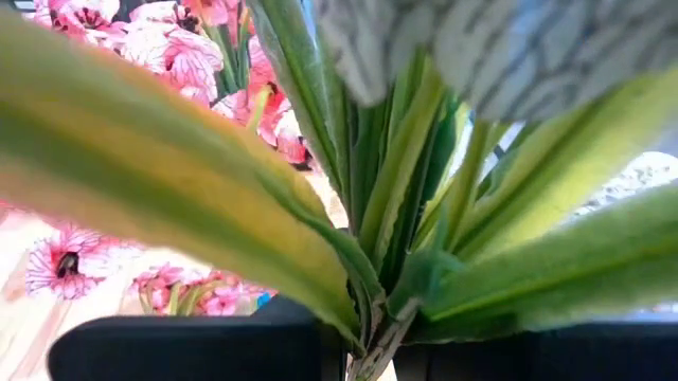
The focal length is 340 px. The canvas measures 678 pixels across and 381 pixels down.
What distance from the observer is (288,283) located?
66mm

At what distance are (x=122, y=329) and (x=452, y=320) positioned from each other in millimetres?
46

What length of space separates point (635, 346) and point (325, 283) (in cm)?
4.7

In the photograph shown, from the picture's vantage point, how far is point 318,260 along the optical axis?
0.07m

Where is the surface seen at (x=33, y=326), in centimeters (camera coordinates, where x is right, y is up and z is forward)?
(-34.1, -15.7, 38.1)

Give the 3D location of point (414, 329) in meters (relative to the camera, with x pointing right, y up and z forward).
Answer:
(0.015, -0.028, 0.068)

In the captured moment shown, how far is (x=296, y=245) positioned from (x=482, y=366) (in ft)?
0.12

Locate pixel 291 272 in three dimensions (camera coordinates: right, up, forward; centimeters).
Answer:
(-0.9, -1.6, 6.6)

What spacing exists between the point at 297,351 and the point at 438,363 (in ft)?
0.11

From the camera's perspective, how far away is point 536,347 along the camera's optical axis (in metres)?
0.04

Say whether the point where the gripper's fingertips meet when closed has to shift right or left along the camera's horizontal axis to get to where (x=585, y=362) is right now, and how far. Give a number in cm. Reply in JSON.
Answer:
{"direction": "right", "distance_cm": 1.6}

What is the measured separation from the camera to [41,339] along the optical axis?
37.2 centimetres

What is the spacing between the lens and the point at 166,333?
35mm

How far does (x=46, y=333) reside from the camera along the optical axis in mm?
377

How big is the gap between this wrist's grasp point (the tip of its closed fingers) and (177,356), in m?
0.08

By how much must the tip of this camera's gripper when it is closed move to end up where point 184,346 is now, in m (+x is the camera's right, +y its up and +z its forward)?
(-0.026, 0.002, -0.074)

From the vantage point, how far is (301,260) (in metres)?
0.07

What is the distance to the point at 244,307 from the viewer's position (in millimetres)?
383

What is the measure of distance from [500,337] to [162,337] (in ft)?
0.12

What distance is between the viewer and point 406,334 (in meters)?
0.07
